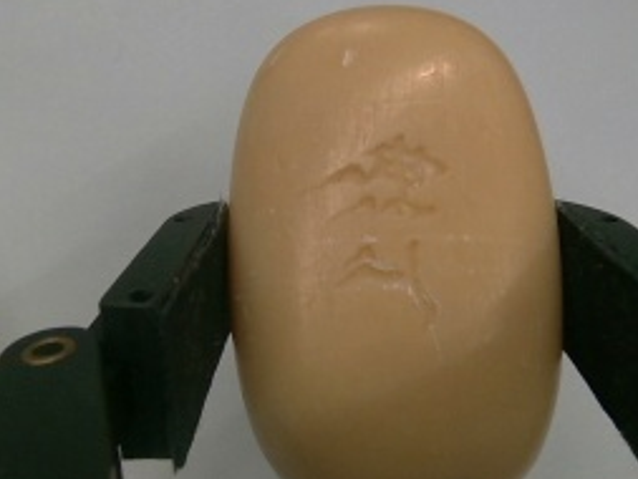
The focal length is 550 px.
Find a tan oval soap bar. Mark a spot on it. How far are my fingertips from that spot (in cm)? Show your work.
Where the fingertips would meet: pixel (377, 245), depth ≈ 11.4 cm
Tan oval soap bar: pixel (394, 263), depth ≈ 8.1 cm
Forward = object depth - fingertip depth = 8.1 - 11.4 = -3.3 cm
Right of the fingertips ≈ 0.0 cm
Down from the fingertips ≈ 0.0 cm
Distance = √(forward² + right² + down²) = √((-3.3)² + 0.0² + 0.0²) = 3.3 cm
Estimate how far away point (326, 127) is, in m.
0.085
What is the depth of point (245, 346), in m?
0.086
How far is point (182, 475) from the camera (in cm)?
14.9
